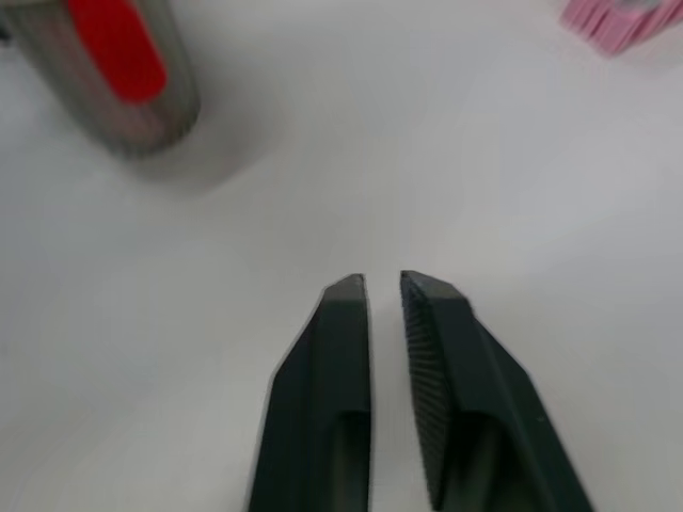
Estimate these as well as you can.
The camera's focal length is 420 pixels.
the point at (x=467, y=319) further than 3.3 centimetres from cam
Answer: Yes
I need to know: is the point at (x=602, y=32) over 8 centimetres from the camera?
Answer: Yes
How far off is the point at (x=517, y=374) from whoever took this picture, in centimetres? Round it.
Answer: Roughly 7 centimetres
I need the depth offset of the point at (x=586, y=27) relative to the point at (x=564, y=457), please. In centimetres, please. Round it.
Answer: Roughly 14 centimetres
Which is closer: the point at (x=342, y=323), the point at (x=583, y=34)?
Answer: The point at (x=342, y=323)
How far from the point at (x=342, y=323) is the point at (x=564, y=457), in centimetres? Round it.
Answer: Roughly 4 centimetres
